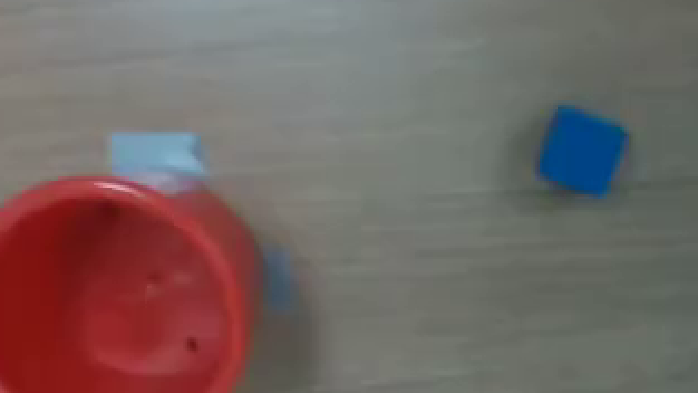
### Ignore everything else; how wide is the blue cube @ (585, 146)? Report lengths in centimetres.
Maybe 2.7 cm.

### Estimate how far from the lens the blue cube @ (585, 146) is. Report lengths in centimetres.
About 48.2 cm from the camera.

